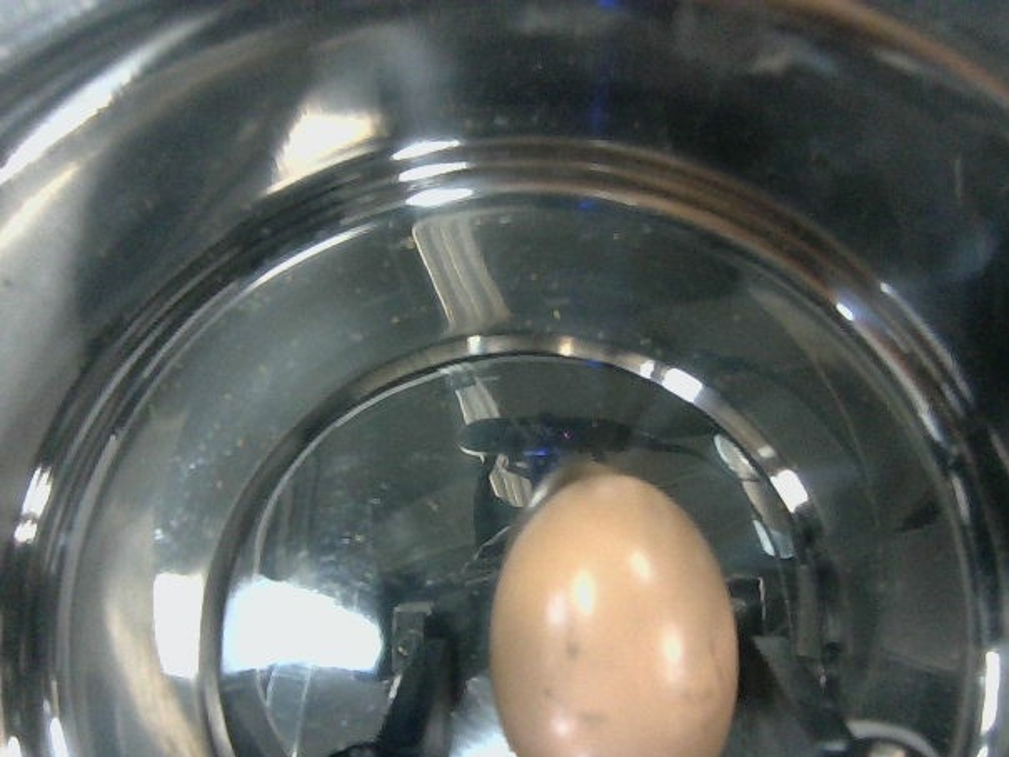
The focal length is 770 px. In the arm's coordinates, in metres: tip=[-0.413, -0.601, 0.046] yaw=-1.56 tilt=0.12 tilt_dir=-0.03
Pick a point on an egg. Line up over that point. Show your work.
Egg: at (616, 642)
Going straight down, the gripper lands at: (597, 679)
Error right in the picture: about 0.002 m
Error up in the picture: about 0.015 m
Picture right, in the arm's axes = (cos(yaw), sin(yaw)) = (cos(-1.56), sin(-1.56)) = (0.011, -1.000)
Picture up, in the arm's axes = (-sin(yaw), cos(yaw)) = (1.000, 0.011)
Move = error right * picture right + error up * picture up = 0.002 * (0.011, -1.000) + 0.015 * (1.000, 0.011) = (0.015, -0.002) m
New position = tip + move = (-0.413, -0.601) + (0.015, -0.002) = (-0.398, -0.603) m
Distance to move = sqrt(0.015^2 + (-0.002)^2) = 0.015 m
Lined up before moving (within 0.02 m)? 0.015 < 0.02, so yes
